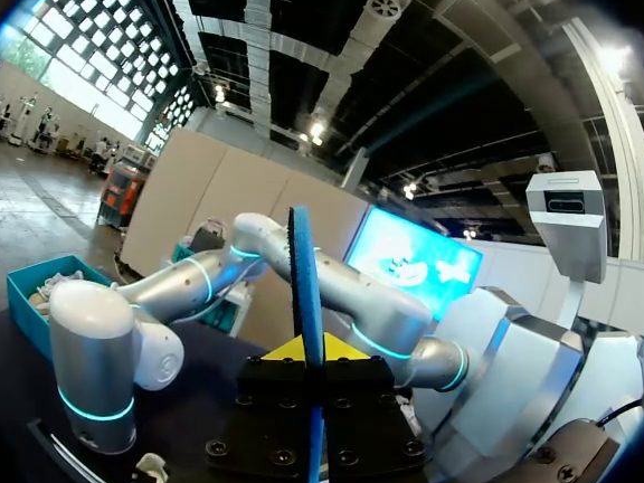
What distance is point (168, 239) from the camera at?

About 7.0 ft from the camera.

Would you say point (403, 123) sits under 7 ft away from the camera?

No

Camera distance of point (243, 104)?

It's roughly 22.9 ft from the lens.

Distance of point (234, 97) from the lens?

It's 22.1 ft away.

how much behind point (360, 93) is point (454, 227)

Roughly 6.7 ft farther from the camera.

distance camera point (461, 212)

I'd say 21.4 ft.

Could you work out the distance between point (168, 239) and point (243, 104)?

Around 22.7 ft, point to point.

